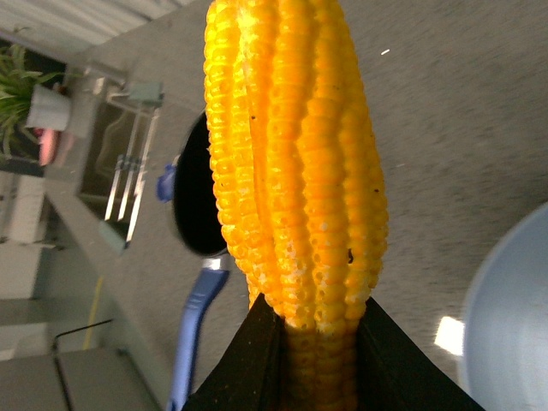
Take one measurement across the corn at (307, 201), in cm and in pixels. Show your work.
True size ≈ 4.0 cm
Opposite edges: (218, 213), (383, 191)
Apparent size = √((383 - 218)² + (213 - 191)²) = 166 px
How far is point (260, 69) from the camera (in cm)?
7.4
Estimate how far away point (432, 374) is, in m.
0.064
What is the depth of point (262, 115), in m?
0.075
